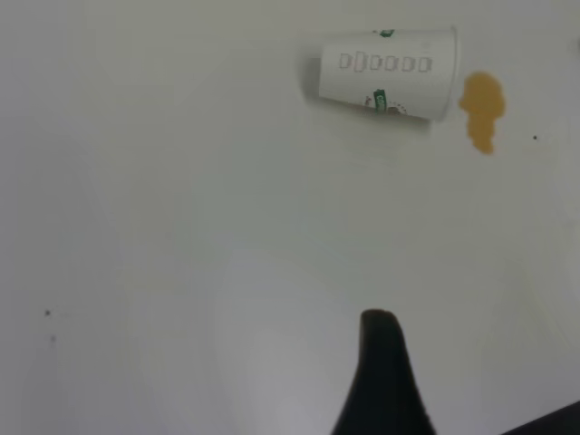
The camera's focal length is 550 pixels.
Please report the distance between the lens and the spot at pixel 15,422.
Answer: ~409mm
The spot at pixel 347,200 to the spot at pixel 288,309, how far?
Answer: ~119mm
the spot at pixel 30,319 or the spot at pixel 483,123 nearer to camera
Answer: the spot at pixel 30,319
